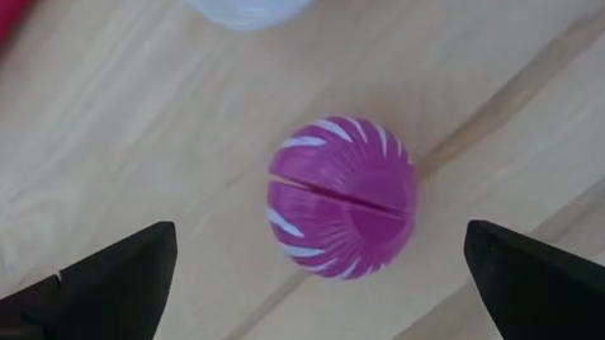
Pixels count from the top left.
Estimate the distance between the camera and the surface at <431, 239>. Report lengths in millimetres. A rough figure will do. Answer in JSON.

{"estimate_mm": 164}

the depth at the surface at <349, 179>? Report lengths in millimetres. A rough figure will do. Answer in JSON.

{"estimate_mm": 125}

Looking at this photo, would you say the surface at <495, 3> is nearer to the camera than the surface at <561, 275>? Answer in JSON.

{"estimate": false}

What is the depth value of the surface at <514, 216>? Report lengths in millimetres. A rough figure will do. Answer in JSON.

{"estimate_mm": 157}

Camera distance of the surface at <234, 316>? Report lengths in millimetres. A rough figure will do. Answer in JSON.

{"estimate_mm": 186}

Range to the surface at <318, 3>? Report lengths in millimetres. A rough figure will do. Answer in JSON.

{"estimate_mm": 161}

